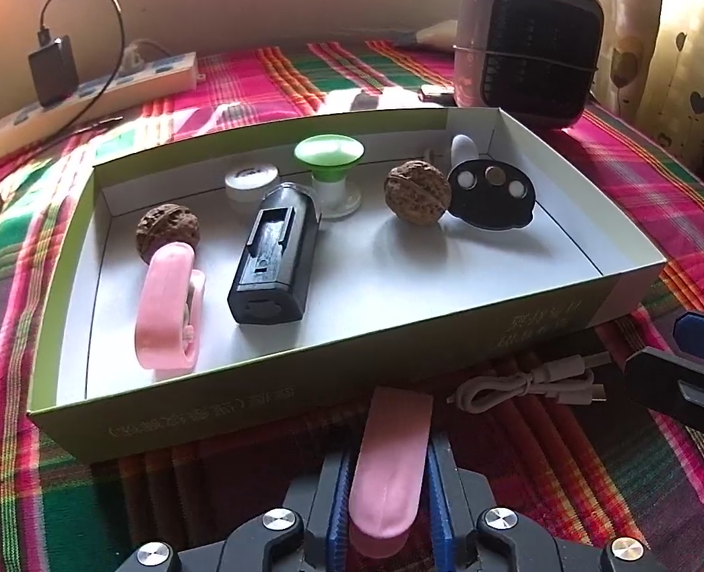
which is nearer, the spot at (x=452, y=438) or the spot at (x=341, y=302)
spot at (x=452, y=438)
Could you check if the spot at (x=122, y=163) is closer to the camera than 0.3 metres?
Yes.
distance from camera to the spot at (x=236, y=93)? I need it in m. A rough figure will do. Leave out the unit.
0.34
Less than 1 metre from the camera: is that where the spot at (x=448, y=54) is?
Yes.
